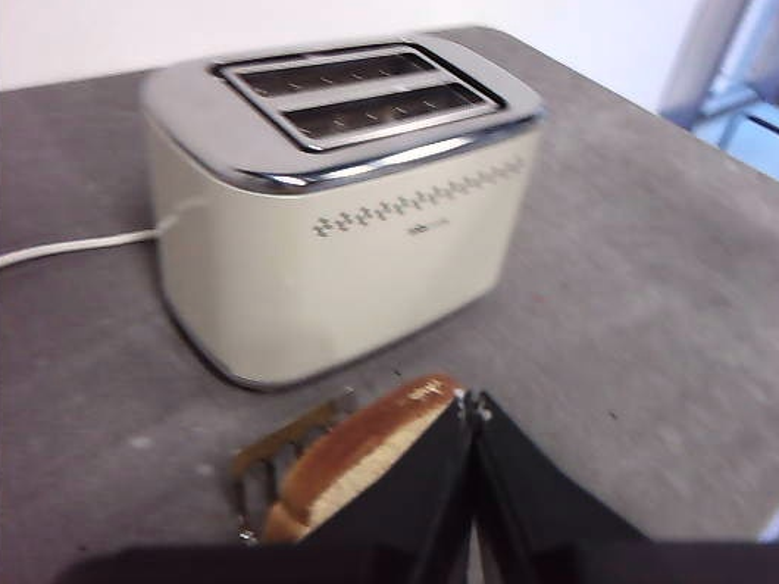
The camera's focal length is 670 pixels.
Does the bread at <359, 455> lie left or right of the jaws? left
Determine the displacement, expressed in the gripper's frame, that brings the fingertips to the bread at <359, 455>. Left by 4.7 cm, down by 9.3 cm, forward by 11.9 cm
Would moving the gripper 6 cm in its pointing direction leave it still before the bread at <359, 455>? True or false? True
